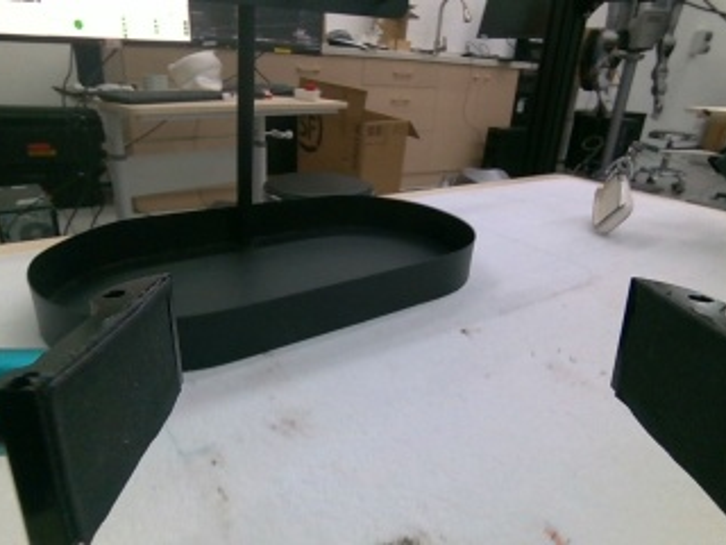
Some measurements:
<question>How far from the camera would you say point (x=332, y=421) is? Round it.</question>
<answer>Looks like 21 cm.</answer>
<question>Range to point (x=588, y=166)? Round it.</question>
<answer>355 cm from the camera.</answer>
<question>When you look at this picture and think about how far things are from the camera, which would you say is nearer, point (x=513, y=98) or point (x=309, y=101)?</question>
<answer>The nearer one is point (x=309, y=101).</answer>
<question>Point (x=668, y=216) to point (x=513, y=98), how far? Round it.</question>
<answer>I'd say 317 cm.</answer>
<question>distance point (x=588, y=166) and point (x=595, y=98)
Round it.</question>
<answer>About 51 cm, straight-line.</answer>
